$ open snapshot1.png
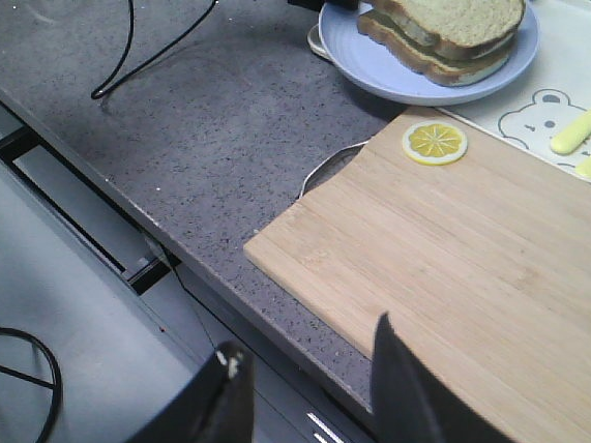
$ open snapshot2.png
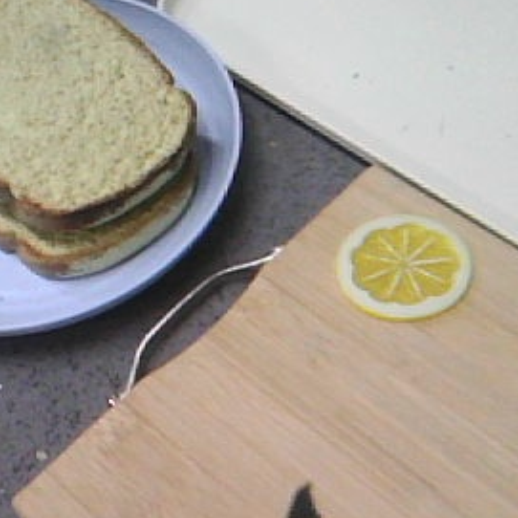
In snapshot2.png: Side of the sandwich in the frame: left.
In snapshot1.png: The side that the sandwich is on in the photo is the right.
